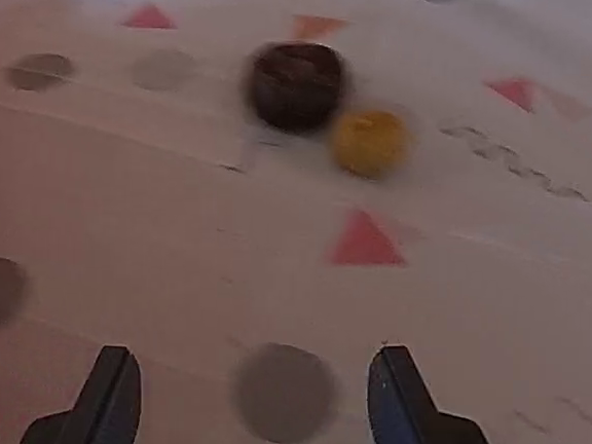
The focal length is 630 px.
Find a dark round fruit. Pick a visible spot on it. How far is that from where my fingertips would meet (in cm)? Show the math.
Where the fingertips would meet: at (257, 367), depth ≈ 12.9 cm
Dark round fruit: at (297, 81), depth ≈ 24.1 cm
Ahead = object depth − fingertip depth = 24.1 − 12.9 = 11.2 cm
Right of the fingertips ≈ 1.6 cm
Down from the fingertips ≈ -8.0 cm
Straight-line distance = √(ahead² + right² + down²) = √(11.2² + 1.6² + (-8.0)²) = 13.9 cm
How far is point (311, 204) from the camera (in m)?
0.225
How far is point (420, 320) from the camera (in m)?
0.192
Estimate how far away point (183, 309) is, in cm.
19.3
